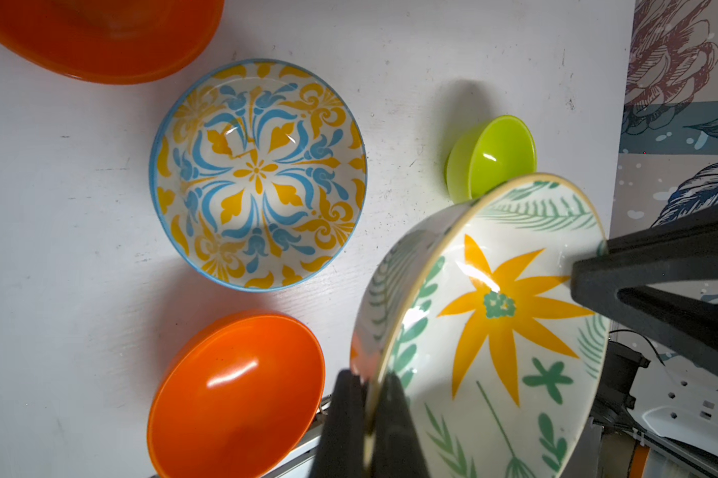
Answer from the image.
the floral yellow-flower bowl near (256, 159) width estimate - 117 millimetres
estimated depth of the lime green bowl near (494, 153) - 371 millimetres
